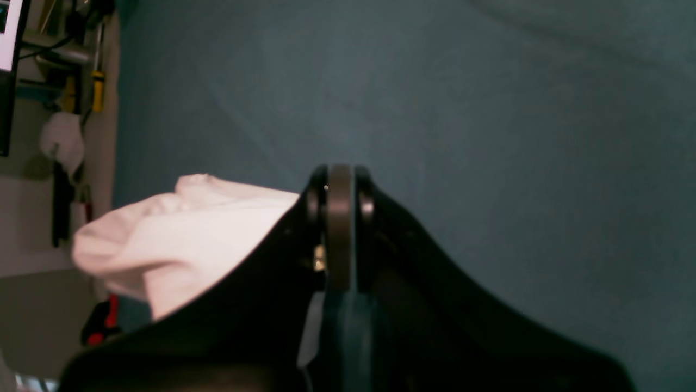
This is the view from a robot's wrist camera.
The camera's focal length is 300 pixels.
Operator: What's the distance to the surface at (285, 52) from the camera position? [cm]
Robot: Roughly 20.8 centimeters.
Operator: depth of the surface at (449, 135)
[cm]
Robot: It's about 12.2 centimeters away.
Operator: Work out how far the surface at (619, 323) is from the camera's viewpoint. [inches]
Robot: It's 3.2 inches away.
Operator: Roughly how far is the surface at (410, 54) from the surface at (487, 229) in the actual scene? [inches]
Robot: That's roughly 3.3 inches.
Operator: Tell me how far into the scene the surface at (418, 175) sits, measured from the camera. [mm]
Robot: It's 131 millimeters away.
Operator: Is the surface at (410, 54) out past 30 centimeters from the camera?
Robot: no
